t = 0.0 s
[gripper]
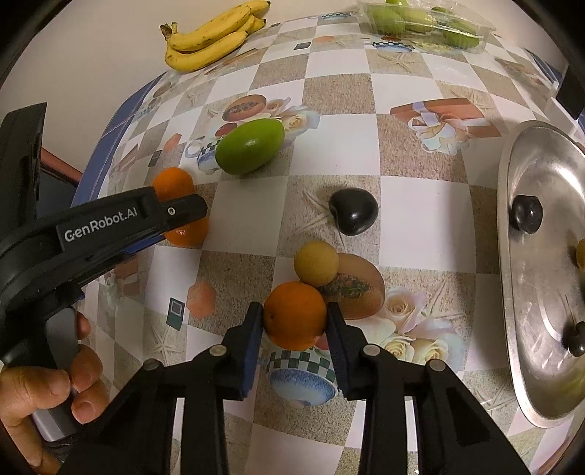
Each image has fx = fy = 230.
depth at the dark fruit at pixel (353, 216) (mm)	115
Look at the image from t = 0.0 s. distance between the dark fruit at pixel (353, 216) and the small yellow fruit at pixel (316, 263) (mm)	32
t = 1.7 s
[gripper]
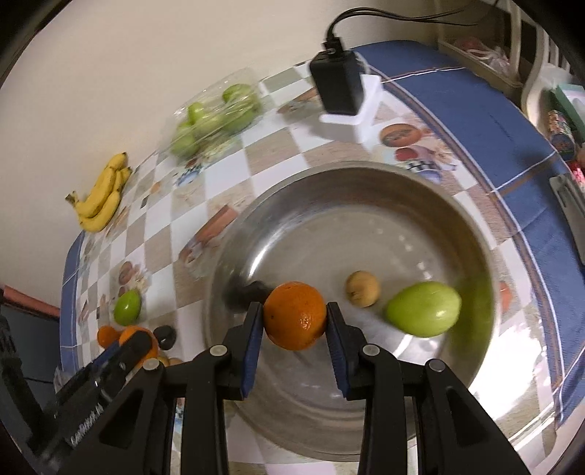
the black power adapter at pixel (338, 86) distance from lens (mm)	162
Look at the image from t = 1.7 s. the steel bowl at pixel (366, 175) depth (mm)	171
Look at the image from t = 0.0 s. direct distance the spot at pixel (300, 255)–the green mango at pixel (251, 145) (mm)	85
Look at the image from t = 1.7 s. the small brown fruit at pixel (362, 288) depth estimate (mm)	146
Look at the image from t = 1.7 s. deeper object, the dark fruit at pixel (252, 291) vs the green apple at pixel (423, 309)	dark fruit
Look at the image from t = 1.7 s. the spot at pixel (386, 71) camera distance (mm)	243
